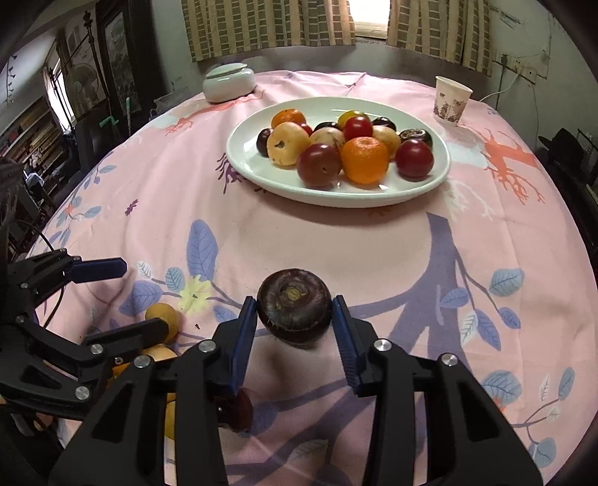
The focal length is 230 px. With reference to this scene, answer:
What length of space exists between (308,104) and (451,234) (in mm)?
275

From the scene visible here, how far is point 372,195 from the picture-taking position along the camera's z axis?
15.5 cm

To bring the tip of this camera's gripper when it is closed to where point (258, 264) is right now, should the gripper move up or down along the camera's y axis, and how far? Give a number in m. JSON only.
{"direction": "up", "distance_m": 0.021}

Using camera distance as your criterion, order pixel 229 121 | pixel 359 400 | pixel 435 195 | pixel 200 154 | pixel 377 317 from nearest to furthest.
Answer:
pixel 359 400
pixel 377 317
pixel 435 195
pixel 200 154
pixel 229 121

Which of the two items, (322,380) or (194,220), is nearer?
(322,380)

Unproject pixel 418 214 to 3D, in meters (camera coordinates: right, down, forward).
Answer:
(0.109, -0.026, 0.182)

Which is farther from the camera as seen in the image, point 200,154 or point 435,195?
point 200,154

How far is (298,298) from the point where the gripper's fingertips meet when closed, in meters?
0.015

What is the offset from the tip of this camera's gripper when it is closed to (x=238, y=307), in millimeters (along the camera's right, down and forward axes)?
(-40, 6, 20)

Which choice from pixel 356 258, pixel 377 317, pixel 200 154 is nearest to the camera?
pixel 377 317

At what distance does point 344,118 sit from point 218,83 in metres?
0.379

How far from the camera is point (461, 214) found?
6.97 inches

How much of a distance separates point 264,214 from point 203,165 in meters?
0.142

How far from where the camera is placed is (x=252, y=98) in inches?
17.26

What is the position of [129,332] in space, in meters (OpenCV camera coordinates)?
(-0.089, 0.047, 0.092)

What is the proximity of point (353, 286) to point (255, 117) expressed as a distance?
0.259m

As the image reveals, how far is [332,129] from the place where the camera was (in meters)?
0.216

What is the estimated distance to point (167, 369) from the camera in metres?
0.066

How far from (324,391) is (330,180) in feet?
0.536

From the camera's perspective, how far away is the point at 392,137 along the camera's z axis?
0.214 metres

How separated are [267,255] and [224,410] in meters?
0.114

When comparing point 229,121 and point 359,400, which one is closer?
point 359,400

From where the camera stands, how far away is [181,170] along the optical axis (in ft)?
0.897

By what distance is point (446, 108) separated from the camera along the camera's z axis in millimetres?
286

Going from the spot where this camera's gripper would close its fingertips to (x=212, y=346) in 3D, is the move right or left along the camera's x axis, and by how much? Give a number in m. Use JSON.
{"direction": "left", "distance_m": 0.032}

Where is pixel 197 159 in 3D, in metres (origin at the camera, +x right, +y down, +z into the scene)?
(-0.140, -0.121, 0.289)

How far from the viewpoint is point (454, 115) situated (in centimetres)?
28.8
